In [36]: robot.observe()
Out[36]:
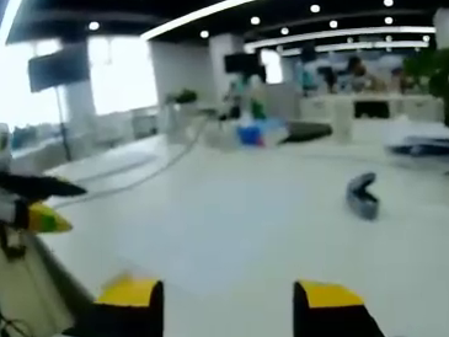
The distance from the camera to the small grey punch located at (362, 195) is 32 centimetres.
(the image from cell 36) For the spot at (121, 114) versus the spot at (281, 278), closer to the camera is the spot at (281, 278).
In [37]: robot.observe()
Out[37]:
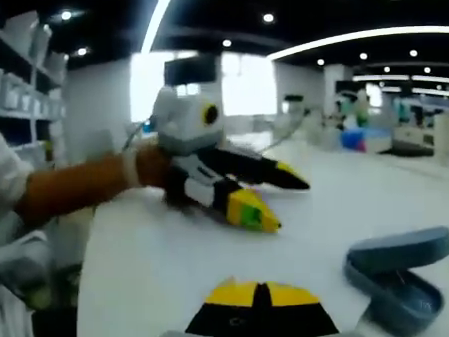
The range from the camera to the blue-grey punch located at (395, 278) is 7 centimetres.
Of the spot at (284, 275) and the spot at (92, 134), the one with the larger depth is the spot at (92, 134).
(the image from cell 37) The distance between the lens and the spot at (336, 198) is 23 centimetres.
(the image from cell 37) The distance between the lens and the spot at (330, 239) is 15 centimetres.
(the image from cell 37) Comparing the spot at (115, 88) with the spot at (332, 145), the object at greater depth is the spot at (115, 88).
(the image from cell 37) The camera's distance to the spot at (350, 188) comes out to 26 centimetres.
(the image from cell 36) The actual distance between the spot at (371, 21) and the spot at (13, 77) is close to 725 centimetres.
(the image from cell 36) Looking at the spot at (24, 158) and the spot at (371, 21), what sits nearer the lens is the spot at (24, 158).
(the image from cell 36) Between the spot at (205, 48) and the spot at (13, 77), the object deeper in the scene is the spot at (205, 48).
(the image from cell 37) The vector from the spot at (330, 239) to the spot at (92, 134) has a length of 463 centimetres.
